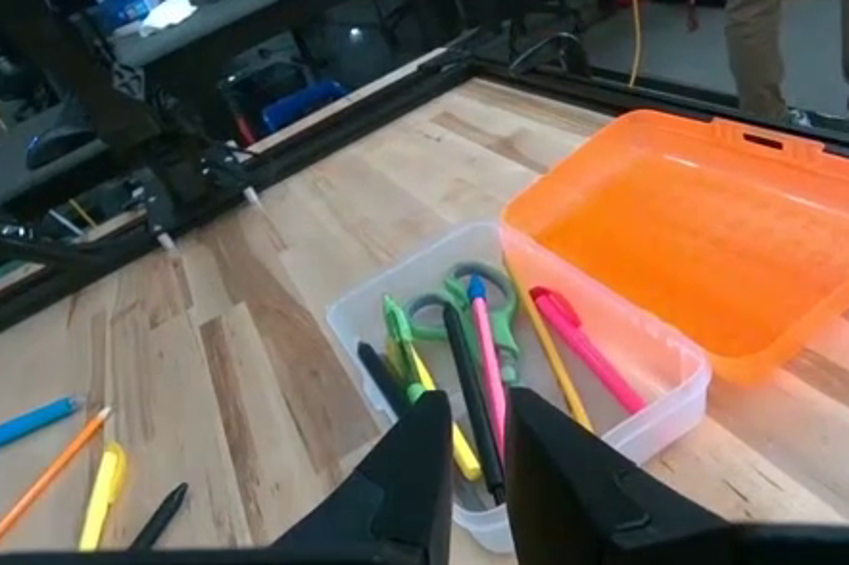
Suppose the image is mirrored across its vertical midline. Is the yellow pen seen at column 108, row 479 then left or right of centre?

right

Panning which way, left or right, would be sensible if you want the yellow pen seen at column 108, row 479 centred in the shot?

left

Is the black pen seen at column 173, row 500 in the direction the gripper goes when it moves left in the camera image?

yes

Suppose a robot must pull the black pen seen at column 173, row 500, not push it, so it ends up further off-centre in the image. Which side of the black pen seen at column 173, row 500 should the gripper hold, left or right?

left

